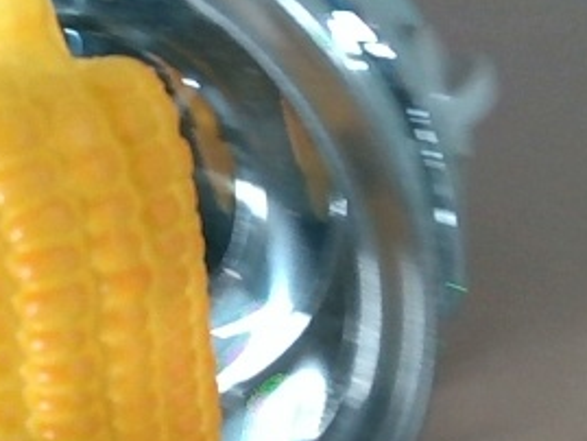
How far into the scene is the corn located at (36, 420), counting from the camera? Give it in centimeters.
10.0
The spot at pixel (147, 77) vs the spot at pixel (358, 265), which is nearer the lens?
spot at pixel (147, 77)
Can you tell how much farther the camera is from the spot at pixel (481, 112) than from the spot at pixel (164, 260)? Give it in centimeters.
21.5
